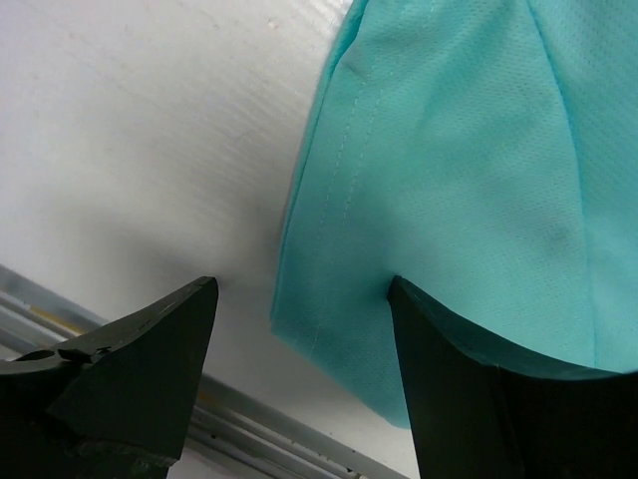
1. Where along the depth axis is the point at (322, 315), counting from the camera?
15.0 centimetres
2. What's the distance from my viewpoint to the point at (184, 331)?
11.4 centimetres
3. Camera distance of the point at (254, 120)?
12.7 centimetres
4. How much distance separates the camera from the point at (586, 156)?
12.4 centimetres
